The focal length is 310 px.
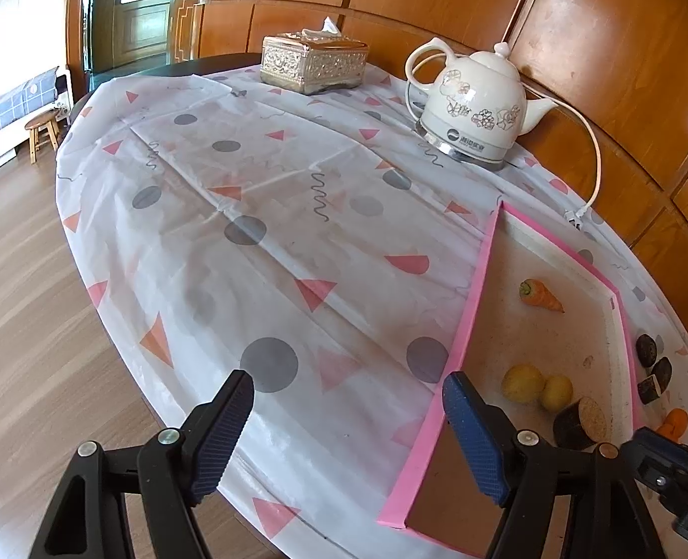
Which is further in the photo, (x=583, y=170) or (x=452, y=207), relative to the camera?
(x=583, y=170)

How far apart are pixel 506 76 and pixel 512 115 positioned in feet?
0.195

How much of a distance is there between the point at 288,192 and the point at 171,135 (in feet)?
0.582

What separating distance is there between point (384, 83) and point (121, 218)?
22.12 inches

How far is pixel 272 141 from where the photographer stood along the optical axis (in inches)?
12.23

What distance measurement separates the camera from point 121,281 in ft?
0.587

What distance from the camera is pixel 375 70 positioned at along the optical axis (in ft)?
1.815

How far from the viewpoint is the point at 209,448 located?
0.229ft

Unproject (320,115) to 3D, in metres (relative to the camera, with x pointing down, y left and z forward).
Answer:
(-0.228, 0.033, 0.385)

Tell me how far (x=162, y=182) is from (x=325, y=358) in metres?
0.209

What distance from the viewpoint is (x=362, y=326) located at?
183 mm

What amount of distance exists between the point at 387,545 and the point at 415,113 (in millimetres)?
548

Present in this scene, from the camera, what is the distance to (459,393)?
0.097 meters

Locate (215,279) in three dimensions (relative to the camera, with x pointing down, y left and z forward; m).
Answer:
(-0.001, 0.080, 0.180)

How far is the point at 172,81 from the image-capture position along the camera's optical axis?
0.399 m

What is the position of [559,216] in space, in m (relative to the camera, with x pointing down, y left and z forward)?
(-0.085, -0.279, 0.323)

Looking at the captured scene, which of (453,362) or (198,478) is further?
(453,362)

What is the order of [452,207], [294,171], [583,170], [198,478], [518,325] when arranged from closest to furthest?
[198,478] < [518,325] < [294,171] < [452,207] < [583,170]

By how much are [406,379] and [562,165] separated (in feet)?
1.664

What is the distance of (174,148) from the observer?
266mm

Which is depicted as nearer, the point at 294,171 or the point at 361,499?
the point at 361,499

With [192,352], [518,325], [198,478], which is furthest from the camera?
[518,325]

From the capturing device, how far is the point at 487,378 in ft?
0.576
